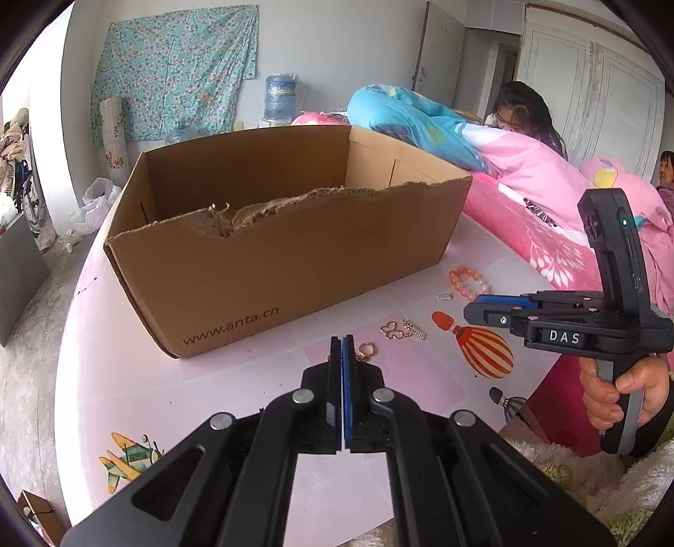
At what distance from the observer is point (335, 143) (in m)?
0.35

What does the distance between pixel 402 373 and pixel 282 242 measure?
5.09 inches

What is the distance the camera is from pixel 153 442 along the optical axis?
0.382ft

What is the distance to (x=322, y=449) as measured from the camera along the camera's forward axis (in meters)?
0.07

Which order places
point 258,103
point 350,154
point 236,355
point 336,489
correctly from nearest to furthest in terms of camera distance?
point 336,489, point 236,355, point 350,154, point 258,103

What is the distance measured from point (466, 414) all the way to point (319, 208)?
128mm

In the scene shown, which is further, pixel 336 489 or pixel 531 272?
pixel 531 272

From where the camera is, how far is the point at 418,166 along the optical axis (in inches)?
10.65

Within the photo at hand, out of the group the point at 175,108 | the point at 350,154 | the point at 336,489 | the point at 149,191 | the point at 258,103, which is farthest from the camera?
the point at 258,103

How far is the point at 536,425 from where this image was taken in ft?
0.49

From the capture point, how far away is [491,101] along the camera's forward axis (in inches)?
92.91

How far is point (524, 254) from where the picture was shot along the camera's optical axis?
323mm

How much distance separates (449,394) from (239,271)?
6.86 inches

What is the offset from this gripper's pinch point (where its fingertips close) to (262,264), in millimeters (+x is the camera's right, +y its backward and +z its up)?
(-45, -23, 47)

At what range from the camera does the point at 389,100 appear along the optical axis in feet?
1.68

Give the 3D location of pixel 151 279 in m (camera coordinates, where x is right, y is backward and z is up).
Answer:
(-0.101, -0.115, 0.002)

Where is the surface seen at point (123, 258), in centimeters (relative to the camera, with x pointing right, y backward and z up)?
(-10.8, -9.7, 1.2)

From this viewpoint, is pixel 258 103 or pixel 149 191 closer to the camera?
pixel 149 191

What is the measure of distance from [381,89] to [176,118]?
174.3 centimetres

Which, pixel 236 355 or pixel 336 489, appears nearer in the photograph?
pixel 336 489

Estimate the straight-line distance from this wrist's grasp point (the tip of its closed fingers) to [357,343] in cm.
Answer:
7.5

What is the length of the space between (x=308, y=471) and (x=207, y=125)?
7.391ft

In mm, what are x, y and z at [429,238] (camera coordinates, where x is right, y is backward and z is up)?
(91, -242, 44)

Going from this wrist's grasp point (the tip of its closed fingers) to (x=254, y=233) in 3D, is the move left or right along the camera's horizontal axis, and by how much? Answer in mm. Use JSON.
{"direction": "left", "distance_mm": 45}

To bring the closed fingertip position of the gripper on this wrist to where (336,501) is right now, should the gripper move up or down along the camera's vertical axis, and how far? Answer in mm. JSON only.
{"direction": "down", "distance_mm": 95}

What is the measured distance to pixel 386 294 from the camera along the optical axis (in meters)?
0.25

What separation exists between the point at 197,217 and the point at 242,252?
0.04 metres
